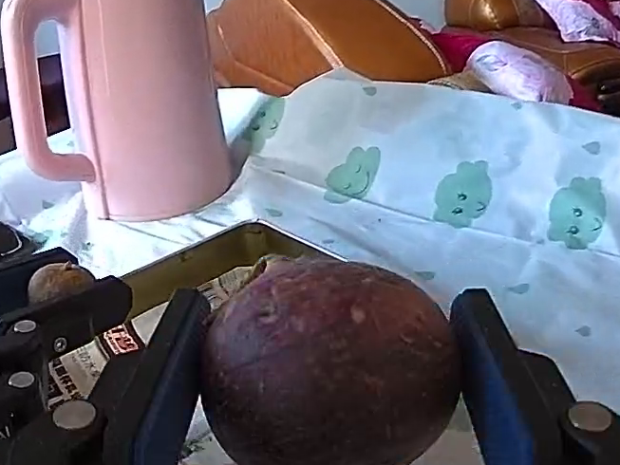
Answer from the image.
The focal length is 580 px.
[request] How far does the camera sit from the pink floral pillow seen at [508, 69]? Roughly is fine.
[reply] It's roughly 1430 mm from the lens.
